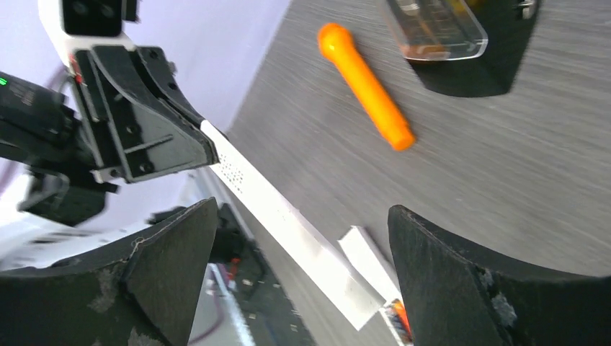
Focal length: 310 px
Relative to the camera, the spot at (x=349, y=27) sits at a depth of 0.483 metres.
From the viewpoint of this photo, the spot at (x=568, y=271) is 0.237 metres away.
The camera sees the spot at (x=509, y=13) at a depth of 0.269 metres.
